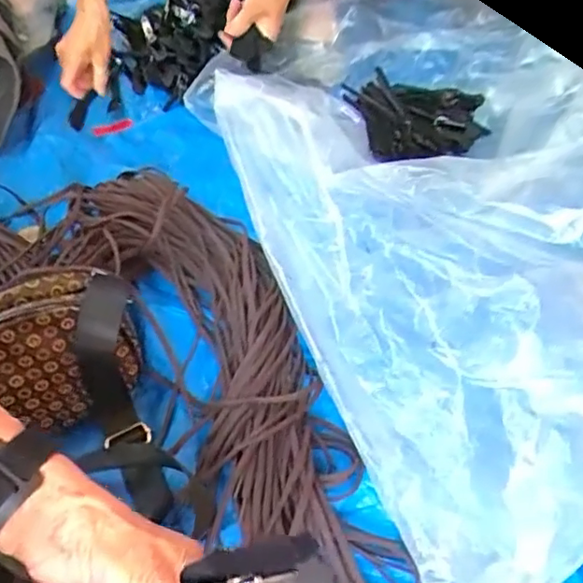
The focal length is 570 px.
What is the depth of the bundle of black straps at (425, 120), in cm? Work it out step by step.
Opposite edges: (353, 107), (483, 96)
Physical size ~ 17.6 cm
Size in the image = sqrt((483 - 353)**2 + (107 - 96)**2) = 130 px
Depth = focal length * physical size / size in the image = 570 * 17.6 / 130 = 77.2 cm
